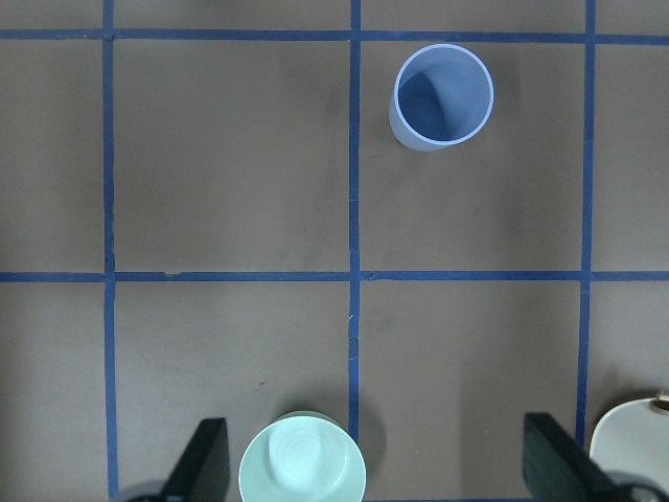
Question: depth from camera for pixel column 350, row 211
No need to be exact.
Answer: approx. 19 inches

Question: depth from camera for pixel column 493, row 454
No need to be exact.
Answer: approx. 20 inches

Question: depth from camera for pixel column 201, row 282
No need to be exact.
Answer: approx. 19 inches

